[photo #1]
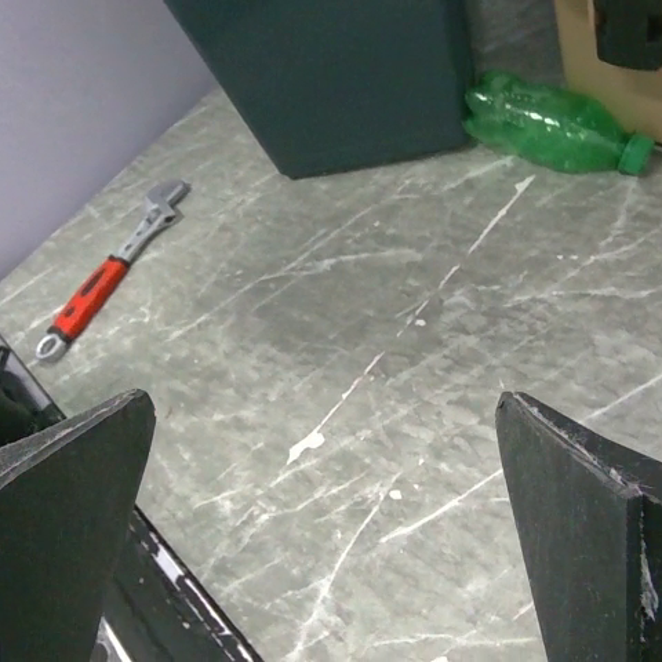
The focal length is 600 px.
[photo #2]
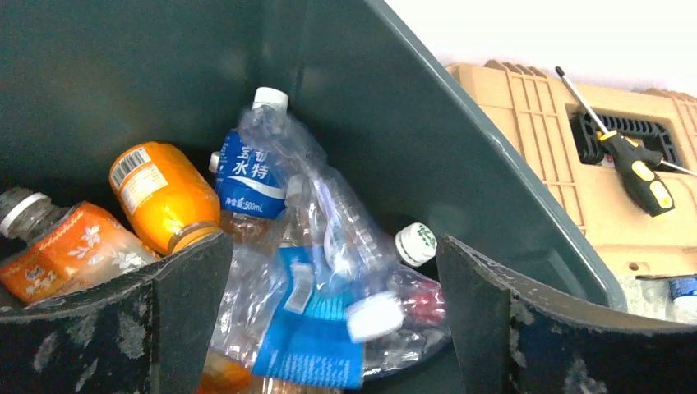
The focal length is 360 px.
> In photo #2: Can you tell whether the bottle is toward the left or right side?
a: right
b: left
b
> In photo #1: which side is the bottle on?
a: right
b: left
a
